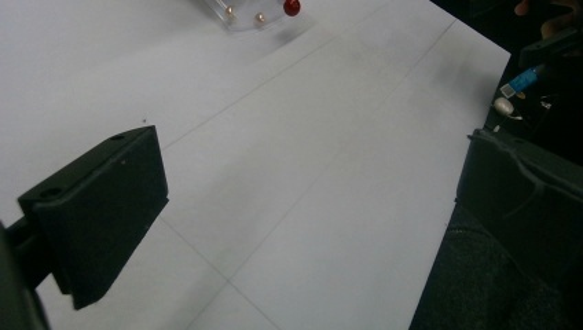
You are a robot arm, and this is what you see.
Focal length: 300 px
camera to the spot seen at (249, 18) distance pls
Answer in mm.
314
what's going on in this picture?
a gripper with two dark jaws is held open over a white surface with thin lines on it, with part of a clear object at the top edge and some clutter off to the right.
How far is pixel (183, 79) from me, looking through this camera (mm)?
243
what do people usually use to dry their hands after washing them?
a towel
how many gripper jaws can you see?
there are two gripper jaws, one on each side.
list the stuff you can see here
two black gripper jaws, a white surface with thin lines, part of a clear object with a red ball-shaped bit, and a small blue item among the clutter on the right.
